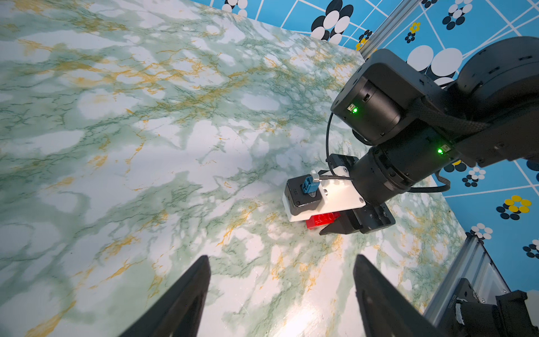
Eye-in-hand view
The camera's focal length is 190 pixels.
Prompt: Q: how far are the fingertips from the lego @ (322, 220)?
Response: approx 16.5 centimeters

